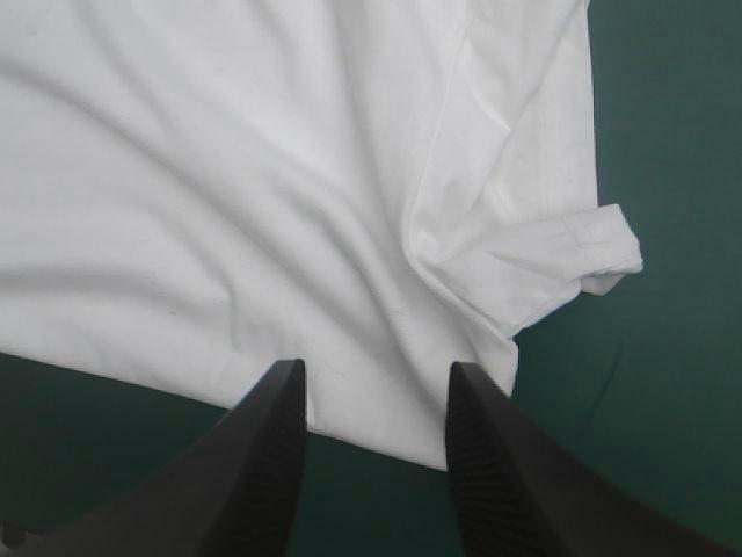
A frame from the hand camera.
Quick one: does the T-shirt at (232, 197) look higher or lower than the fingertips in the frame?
higher
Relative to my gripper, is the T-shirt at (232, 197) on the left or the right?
left
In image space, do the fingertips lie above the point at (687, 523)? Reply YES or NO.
YES
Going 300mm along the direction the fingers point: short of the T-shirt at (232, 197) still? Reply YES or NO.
NO
